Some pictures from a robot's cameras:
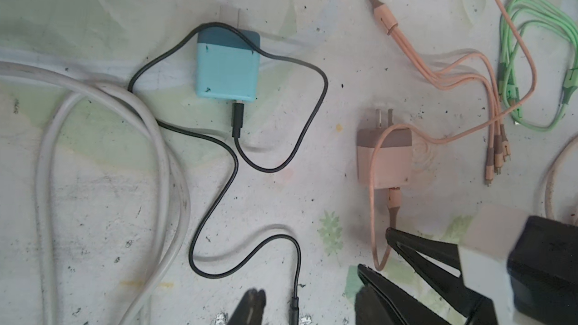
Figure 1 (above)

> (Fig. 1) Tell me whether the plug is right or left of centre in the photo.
right
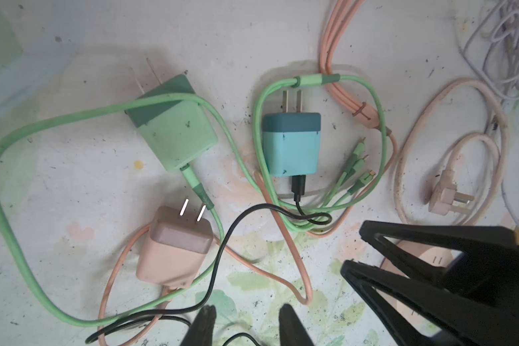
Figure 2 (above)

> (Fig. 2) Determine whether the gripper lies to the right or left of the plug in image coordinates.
right
